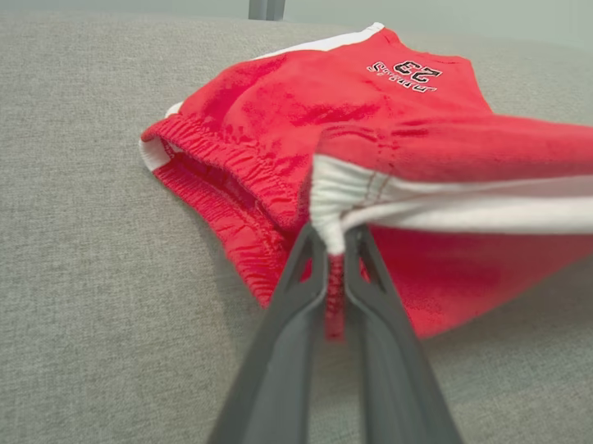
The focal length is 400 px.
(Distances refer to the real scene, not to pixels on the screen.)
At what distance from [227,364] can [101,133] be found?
15.6cm

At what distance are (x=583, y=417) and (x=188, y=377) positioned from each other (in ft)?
0.609

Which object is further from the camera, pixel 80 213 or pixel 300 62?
pixel 300 62

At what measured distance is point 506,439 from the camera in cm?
17.2

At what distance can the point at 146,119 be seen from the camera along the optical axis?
251 millimetres

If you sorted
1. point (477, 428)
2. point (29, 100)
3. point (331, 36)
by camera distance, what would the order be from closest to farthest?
point (477, 428), point (29, 100), point (331, 36)

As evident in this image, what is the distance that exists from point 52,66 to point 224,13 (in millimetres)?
468

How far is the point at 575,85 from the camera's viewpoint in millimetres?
431

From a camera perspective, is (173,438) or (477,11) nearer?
(173,438)

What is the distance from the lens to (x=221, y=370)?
6.57 inches

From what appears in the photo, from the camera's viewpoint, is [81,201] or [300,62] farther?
[300,62]

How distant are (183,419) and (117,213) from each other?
0.103 m

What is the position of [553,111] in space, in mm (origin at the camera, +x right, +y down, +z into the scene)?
(247, -106, 364)

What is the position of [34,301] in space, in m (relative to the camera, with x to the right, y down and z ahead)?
(-0.108, 0.032, 0.170)

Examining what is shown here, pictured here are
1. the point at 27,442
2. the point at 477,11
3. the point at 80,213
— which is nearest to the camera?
the point at 27,442

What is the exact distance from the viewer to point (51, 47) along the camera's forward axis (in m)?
0.295

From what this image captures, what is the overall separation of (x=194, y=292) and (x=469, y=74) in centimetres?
31.2

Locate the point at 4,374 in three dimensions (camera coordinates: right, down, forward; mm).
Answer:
(-107, 56, 152)

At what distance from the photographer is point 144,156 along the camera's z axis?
21.9cm

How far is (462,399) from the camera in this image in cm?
17.7

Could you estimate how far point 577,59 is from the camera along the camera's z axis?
517mm

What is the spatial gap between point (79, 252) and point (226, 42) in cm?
23.8

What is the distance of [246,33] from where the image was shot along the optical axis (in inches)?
14.55
